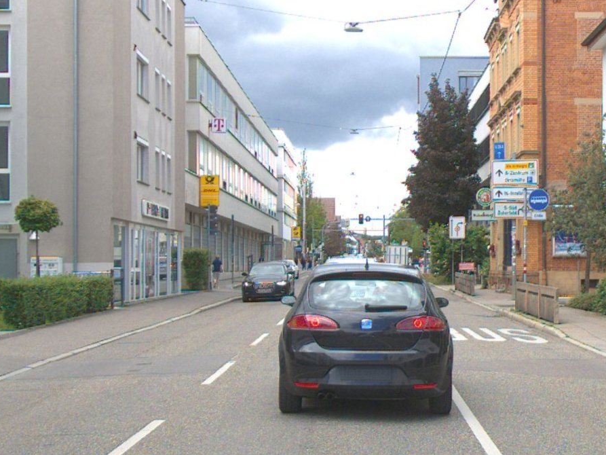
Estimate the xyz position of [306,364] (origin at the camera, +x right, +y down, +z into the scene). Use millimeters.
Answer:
(33, 1200, 10091)

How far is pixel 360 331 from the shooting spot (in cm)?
1002

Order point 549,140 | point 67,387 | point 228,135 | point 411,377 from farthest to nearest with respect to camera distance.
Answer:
point 228,135 > point 549,140 > point 67,387 > point 411,377

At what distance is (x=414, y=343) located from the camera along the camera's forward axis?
10.1m

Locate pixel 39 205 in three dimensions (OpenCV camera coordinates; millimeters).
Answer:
(-7167, -565, 30679)

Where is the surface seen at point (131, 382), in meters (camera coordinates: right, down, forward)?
(-2.18, 1.89, 14.20)

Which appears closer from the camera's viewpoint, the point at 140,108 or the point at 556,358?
the point at 556,358

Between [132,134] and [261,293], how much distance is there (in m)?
8.63

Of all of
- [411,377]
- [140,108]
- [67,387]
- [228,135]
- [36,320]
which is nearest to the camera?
[411,377]

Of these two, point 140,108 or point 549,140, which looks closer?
point 140,108

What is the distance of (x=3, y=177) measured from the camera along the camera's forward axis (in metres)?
38.6

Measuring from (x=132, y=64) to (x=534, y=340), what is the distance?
64.7ft

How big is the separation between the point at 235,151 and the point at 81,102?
42851mm

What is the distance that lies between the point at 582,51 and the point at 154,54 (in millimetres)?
15944

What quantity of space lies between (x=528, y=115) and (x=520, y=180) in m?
2.53

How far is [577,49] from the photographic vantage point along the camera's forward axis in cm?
4117

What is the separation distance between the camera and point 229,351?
18541 millimetres

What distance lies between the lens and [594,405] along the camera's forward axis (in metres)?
11.4

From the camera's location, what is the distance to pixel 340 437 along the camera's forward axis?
9375 mm

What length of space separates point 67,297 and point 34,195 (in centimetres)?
802

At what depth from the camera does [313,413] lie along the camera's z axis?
10743 mm

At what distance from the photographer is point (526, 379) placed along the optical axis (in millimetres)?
14013

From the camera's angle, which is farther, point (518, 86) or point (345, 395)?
point (518, 86)
